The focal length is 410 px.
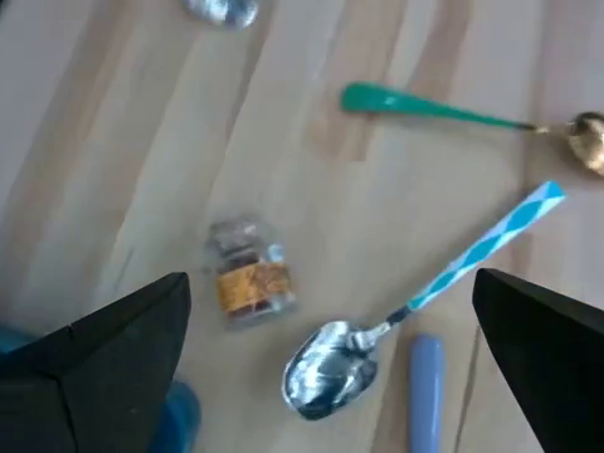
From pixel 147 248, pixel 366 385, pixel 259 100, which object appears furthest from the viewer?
pixel 259 100

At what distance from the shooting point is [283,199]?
9.96 inches

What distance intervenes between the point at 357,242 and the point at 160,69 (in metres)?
0.17

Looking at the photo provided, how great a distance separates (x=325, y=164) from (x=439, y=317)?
0.12m

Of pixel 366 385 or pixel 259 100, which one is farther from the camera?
pixel 259 100

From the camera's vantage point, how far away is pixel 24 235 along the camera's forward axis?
0.819 feet

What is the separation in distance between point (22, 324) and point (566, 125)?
1.168 feet

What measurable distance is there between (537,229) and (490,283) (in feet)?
0.58

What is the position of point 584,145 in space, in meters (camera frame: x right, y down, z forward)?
(0.172, -0.049, 0.246)

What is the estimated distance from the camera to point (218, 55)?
27.5 cm

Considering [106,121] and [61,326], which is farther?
[106,121]

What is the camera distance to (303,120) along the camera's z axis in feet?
0.87

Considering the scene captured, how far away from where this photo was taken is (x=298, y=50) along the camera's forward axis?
0.903 ft

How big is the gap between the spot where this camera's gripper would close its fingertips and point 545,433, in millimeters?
53

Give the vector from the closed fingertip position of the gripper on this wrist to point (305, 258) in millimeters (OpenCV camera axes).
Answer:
(-9, 1, 136)

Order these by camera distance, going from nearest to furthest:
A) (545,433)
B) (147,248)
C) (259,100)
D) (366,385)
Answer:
(545,433)
(366,385)
(147,248)
(259,100)

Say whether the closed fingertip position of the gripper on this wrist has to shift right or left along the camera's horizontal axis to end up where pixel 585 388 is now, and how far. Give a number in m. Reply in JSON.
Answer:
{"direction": "right", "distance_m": 0.039}

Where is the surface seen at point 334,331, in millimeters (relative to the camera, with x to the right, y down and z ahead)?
(18, 58, 225)

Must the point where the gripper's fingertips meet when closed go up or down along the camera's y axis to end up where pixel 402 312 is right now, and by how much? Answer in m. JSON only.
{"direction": "down", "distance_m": 0.030}

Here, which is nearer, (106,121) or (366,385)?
(366,385)

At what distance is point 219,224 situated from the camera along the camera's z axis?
250 mm

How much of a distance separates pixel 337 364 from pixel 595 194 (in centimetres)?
19.2

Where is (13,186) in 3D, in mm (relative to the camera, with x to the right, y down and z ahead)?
(-181, -25, 256)

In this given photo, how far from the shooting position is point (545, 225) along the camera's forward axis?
0.25m

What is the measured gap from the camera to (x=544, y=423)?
0.08 meters

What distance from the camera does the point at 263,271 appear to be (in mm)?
233

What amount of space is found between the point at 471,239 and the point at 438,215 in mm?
24
